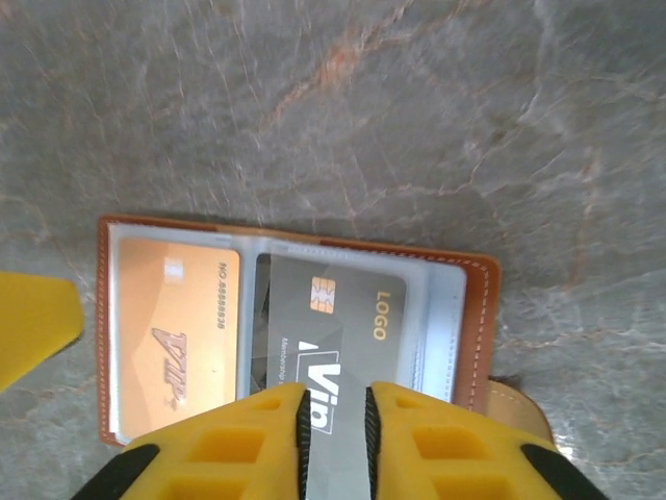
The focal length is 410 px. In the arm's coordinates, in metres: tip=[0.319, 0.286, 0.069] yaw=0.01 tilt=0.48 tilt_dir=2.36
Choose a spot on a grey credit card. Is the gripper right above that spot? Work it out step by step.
Grey credit card: pixel (333, 314)
Going straight down, the gripper lands at: (381, 342)
Gap right in the picture: about -0.016 m
Gap up in the picture: about 0.008 m
Picture right, in the arm's axes = (cos(yaw), sin(yaw)) = (cos(0.01), sin(0.01)) = (1.000, 0.010)
Picture up, in the arm's axes = (-sin(yaw), cos(yaw)) = (-0.010, 1.000)
Move = gap right * picture right + gap up * picture up = -0.016 * (1.000, 0.010) + 0.008 * (-0.010, 1.000) = (-0.016, 0.008) m
Target = tip + move = (0.319, 0.286) + (-0.016, 0.008) = (0.303, 0.294) m
Distance to move = sqrt((-0.016)^2 + 0.008^2) = 0.018 m
Lined up (within 0.02 m)? 0.018 < 0.02, so yes
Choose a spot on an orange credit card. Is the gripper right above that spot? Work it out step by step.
Orange credit card: pixel (172, 349)
Going straight down, the gripper lands at: (381, 342)
Gap right in the picture: about -0.084 m
Gap up in the picture: about -0.012 m
Picture right, in the arm's axes = (cos(yaw), sin(yaw)) = (cos(0.01), sin(0.01)) = (1.000, 0.010)
Picture up, in the arm's axes = (-sin(yaw), cos(yaw)) = (-0.010, 1.000)
Move = gap right * picture right + gap up * picture up = -0.084 * (1.000, 0.010) + (-0.012) * (-0.010, 1.000) = (-0.084, -0.013) m
Target = tip + move = (0.319, 0.286) + (-0.084, -0.013) = (0.235, 0.273) m
Distance to move = sqrt((-0.084)^2 + (-0.013)^2) = 0.085 m
Lined up (within 0.02 m)? 0.085 >= 0.02, so no
